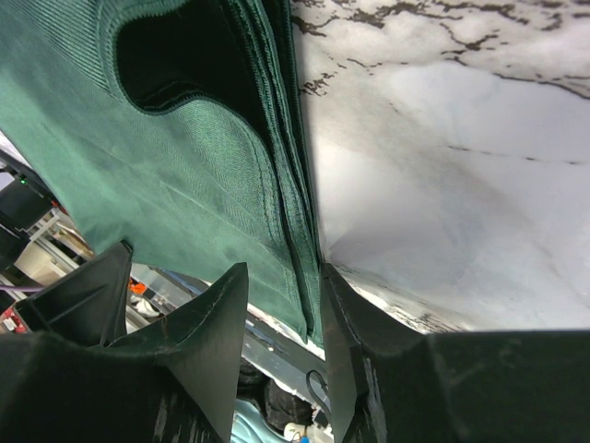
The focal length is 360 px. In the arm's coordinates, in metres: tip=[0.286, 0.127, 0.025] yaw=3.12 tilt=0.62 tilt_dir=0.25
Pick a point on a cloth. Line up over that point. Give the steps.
Cloth: at (125, 114)
Where the gripper would land: (295, 254)
Gap right in the picture ≈ -0.092 m
Gap up in the picture ≈ 0.028 m
Picture right, in the arm's axes = (cos(yaw), sin(yaw)) = (cos(3.12), sin(3.12)) = (-1.000, 0.022)
Picture up, in the arm's axes = (-sin(yaw), cos(yaw)) = (-0.022, -1.000)
Move = gap right × picture right + gap up × picture up = -0.092 × (-1.000, 0.022) + 0.028 × (-0.022, -1.000) = (0.091, -0.030) m
New position = tip + move = (0.286, 0.127) + (0.091, -0.030) = (0.377, 0.097) m
Distance to move = √(0.091² + (-0.030)²) = 0.096 m
Lined up to begin with (within 0.02 m)? 0.096 ≥ 0.02, so no
